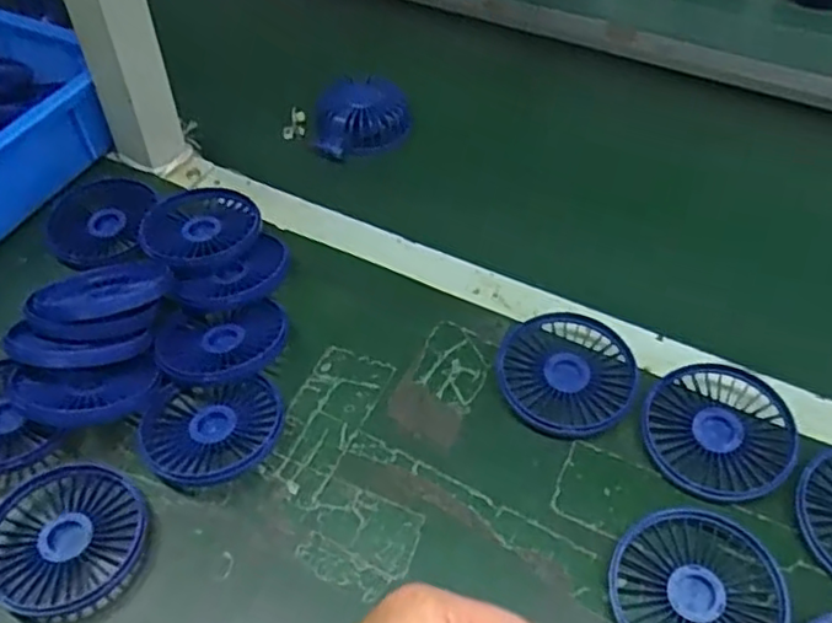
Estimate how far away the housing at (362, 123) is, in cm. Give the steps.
Opposite edges: (315, 118), (411, 118)
Actual span: about 8.9 cm
Span in the image = 411 - 315 = 96 px
Focal length: about 750 px
Distance from the camera = focal length * actual span / span in the image = 750 * 8.9 / 96 = 69.5 cm
